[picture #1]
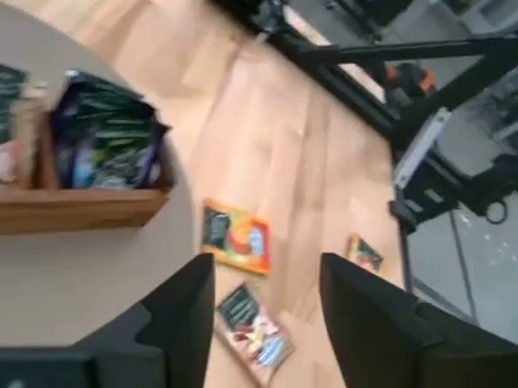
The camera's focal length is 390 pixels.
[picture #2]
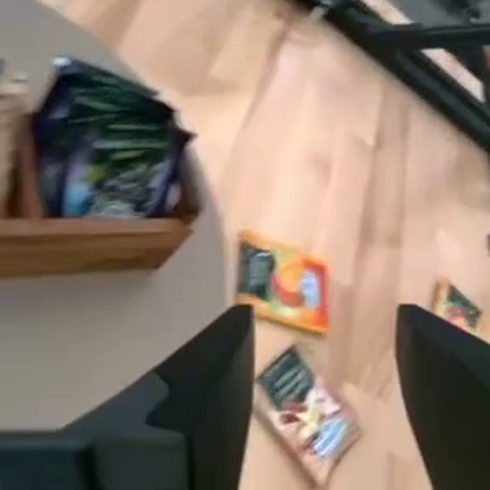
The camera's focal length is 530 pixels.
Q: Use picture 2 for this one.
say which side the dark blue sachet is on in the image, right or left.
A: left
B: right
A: A
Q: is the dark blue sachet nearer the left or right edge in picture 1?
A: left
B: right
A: A
